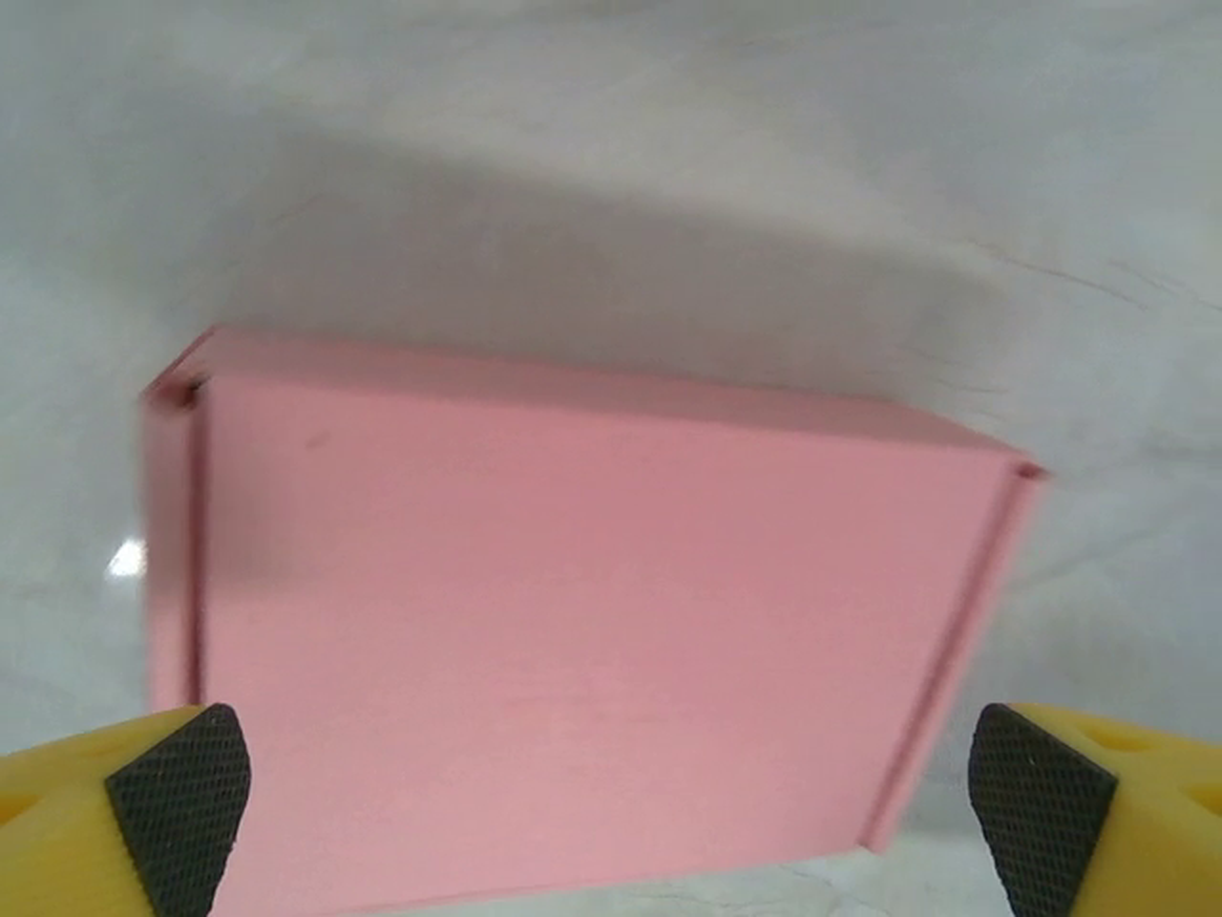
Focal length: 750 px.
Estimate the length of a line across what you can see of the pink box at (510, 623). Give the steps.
Physical size ≈ 15.3 cm
Endpoints: (149, 623), (980, 623)
Apparent size = 980 - 149 = 831 px
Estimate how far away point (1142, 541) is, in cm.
22.9
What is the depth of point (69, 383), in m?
0.128
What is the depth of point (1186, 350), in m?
0.201
